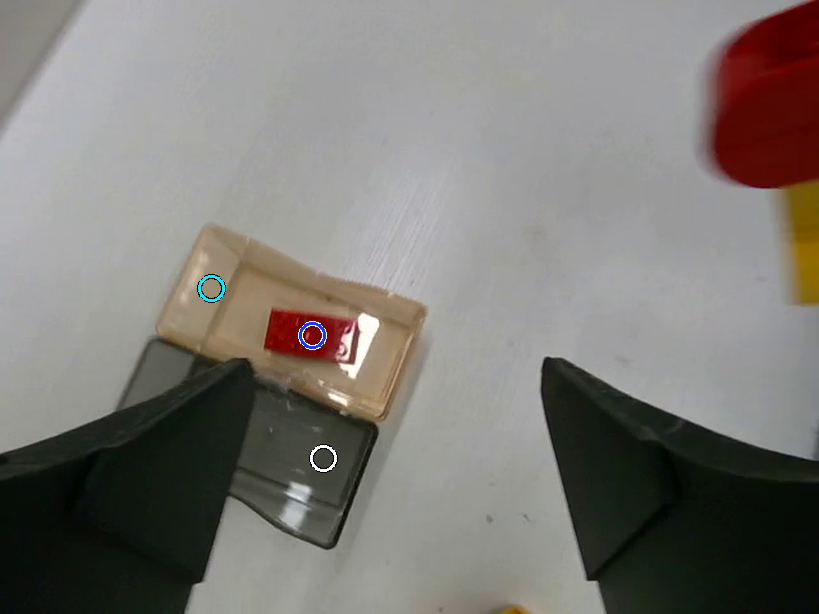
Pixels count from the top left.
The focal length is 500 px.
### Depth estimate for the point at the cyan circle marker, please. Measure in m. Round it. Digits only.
0.36

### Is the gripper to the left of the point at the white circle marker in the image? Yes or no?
No.

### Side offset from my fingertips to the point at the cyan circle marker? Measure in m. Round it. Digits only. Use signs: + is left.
+0.14

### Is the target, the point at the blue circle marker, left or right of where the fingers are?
left

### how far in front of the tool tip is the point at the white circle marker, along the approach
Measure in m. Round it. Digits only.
0.07

